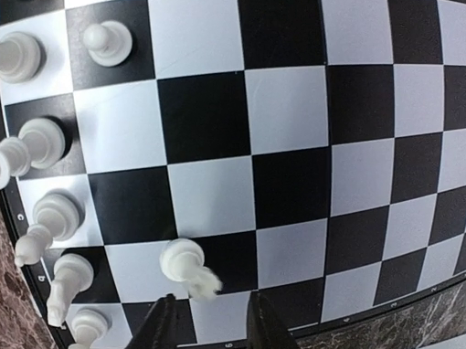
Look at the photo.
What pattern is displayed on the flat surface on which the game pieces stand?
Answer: It has a checkered pattern of alternating dark and light squares.
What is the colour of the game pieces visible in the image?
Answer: White
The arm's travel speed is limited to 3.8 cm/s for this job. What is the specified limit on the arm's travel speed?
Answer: 3.8 cm/s
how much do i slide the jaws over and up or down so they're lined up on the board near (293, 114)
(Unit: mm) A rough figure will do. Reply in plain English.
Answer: Roughly 30 mm right and 50 mm up.
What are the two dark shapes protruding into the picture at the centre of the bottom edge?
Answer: They are the fingers of the gripper.
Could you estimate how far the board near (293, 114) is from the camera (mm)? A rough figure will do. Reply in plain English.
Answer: That's 114 mm.
